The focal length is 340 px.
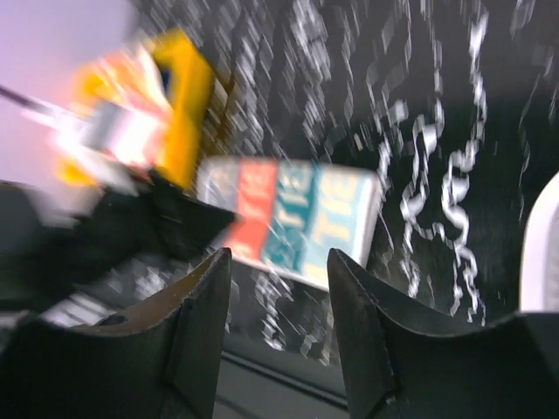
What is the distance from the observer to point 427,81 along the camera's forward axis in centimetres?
37.1

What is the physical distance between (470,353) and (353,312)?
0.06 metres

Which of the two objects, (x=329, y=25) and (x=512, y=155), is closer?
(x=512, y=155)

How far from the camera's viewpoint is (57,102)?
723 millimetres

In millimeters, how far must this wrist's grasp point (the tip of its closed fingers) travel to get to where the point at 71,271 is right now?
192

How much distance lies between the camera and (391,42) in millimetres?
404

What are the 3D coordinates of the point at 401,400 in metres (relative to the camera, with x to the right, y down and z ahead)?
(0.023, 0.036, 0.066)

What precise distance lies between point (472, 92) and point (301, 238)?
0.24 meters

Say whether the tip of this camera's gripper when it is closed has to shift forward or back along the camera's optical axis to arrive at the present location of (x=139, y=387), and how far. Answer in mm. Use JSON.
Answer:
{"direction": "back", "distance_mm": 91}

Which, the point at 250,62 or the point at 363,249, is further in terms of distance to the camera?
the point at 250,62

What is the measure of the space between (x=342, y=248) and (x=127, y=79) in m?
0.52

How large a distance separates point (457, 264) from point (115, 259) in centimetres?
30.8

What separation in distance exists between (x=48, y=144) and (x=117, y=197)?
0.57 metres

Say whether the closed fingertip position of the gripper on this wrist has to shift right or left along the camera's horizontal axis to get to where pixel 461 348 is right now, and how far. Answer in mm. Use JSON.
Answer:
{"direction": "right", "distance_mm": 25}

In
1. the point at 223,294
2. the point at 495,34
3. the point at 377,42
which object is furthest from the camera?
the point at 377,42

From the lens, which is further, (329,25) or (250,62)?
(250,62)

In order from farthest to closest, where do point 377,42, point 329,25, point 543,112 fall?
point 329,25
point 377,42
point 543,112

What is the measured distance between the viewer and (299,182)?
41.9 centimetres

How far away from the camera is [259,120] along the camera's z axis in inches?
20.07

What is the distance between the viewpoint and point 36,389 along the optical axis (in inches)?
1.48

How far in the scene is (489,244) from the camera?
0.31 meters

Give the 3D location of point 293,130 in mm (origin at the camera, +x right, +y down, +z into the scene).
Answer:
(15, -114, 469)

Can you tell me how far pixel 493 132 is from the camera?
325 mm

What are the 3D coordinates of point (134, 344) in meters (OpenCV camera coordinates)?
(-0.024, 0.021, 0.054)

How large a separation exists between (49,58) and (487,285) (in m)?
0.87

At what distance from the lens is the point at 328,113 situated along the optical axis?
441mm

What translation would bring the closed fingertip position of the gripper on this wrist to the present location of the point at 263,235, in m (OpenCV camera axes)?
(-0.024, 0.009, 0.292)
